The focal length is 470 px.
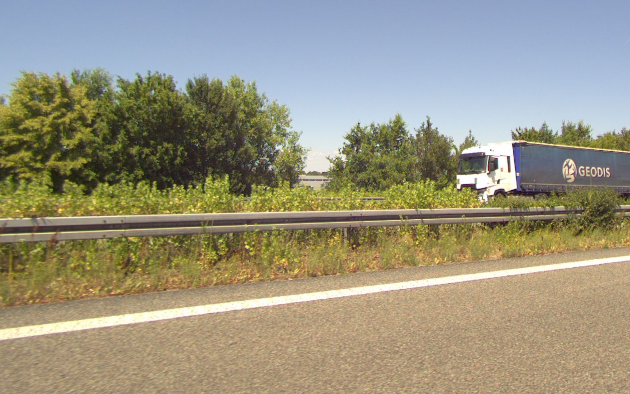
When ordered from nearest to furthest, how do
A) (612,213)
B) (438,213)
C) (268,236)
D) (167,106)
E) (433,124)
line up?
1. (268,236)
2. (438,213)
3. (612,213)
4. (167,106)
5. (433,124)

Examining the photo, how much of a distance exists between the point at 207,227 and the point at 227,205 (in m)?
0.46

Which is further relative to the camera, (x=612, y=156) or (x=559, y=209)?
(x=612, y=156)

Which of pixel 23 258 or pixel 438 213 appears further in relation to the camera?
pixel 438 213

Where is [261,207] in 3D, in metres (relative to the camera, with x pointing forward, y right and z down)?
(8.31, -0.92, 0.17)

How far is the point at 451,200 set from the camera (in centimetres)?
991

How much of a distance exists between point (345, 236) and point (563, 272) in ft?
12.3

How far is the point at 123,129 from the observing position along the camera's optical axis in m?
28.2

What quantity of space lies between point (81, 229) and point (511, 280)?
5954mm

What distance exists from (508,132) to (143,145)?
3509cm

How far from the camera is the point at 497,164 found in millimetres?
27644

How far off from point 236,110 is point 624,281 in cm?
2986

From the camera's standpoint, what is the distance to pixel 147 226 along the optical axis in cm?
717

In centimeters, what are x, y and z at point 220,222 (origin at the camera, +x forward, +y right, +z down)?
(765, -148, 38)

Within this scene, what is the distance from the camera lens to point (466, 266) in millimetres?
7243

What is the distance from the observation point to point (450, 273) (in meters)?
6.79

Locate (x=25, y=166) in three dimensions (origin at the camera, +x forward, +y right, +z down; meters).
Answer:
(26.34, -15.30, -1.58)

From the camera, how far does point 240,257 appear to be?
7.66 meters

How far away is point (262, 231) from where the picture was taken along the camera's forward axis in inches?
309

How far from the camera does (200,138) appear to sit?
29.9 meters

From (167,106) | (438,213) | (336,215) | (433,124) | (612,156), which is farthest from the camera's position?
(433,124)

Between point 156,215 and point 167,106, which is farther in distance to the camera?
point 167,106

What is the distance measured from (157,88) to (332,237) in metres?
25.3
